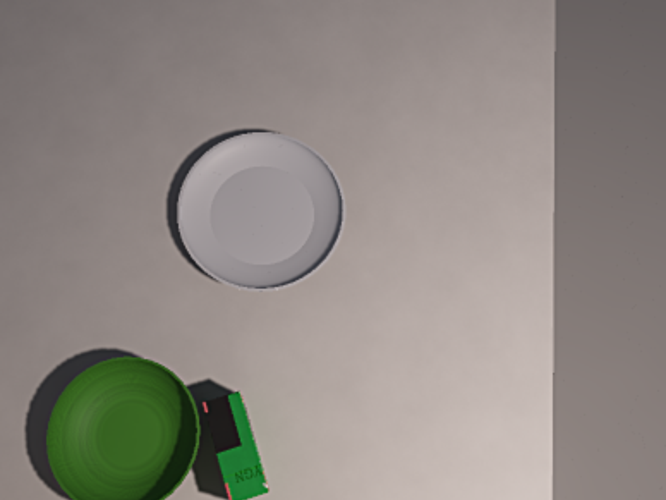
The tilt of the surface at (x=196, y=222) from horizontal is 23°.
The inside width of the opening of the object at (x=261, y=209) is 20 centimeters.
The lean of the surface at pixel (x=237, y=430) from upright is 89°.
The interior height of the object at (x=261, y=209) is 2 centimeters.
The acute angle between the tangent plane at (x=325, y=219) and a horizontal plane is 21°.
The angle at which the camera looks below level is 74°.
